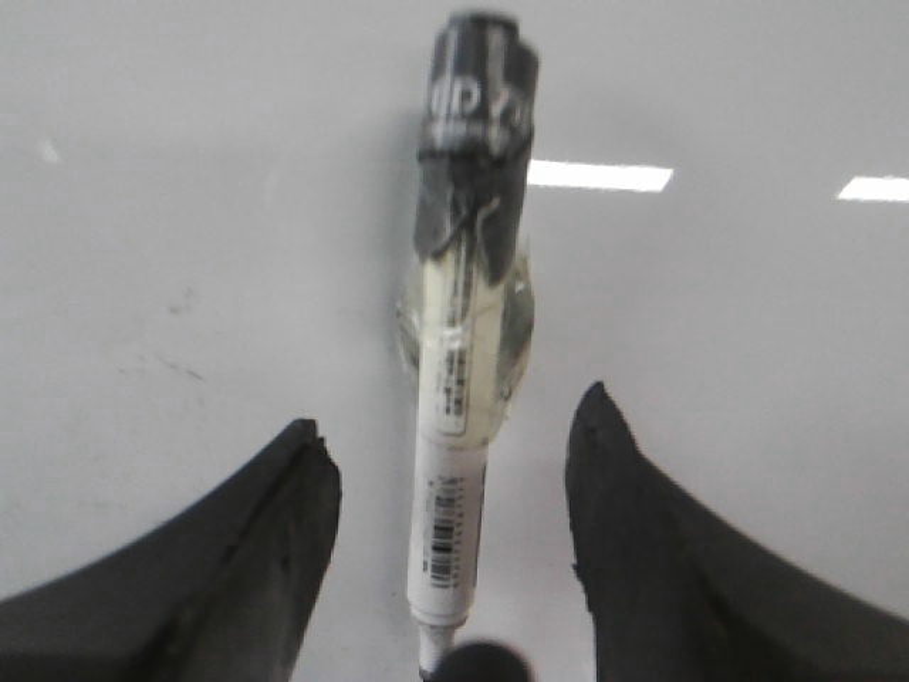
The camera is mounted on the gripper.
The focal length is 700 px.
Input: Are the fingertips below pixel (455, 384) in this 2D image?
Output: yes
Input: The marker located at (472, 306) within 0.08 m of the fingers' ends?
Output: yes
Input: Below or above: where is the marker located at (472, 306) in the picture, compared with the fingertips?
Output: above
